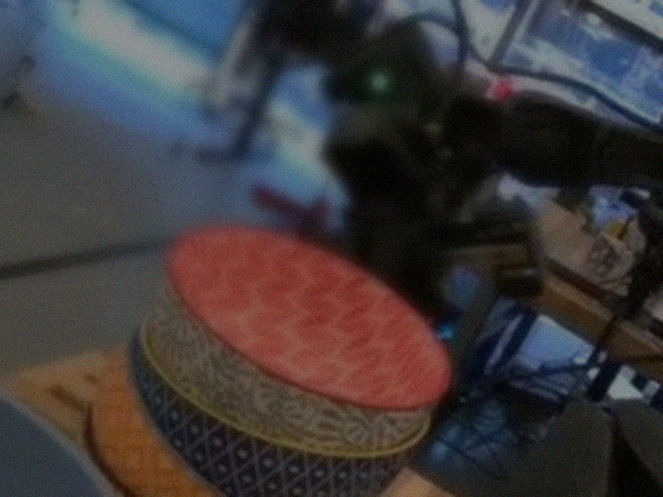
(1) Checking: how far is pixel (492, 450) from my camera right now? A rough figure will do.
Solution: 284 cm.
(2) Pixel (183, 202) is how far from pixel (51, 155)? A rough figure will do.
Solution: 54 cm.
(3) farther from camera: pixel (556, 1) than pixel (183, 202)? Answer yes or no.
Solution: Yes.
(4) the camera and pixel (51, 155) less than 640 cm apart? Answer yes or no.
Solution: Yes.
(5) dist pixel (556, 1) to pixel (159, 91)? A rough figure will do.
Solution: 245 cm.
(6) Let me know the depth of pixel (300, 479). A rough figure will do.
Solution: 31 cm.
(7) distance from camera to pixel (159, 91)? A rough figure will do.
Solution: 560 cm.
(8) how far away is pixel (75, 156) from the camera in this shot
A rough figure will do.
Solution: 397 cm.
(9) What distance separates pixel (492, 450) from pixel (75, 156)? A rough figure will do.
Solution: 222 cm.
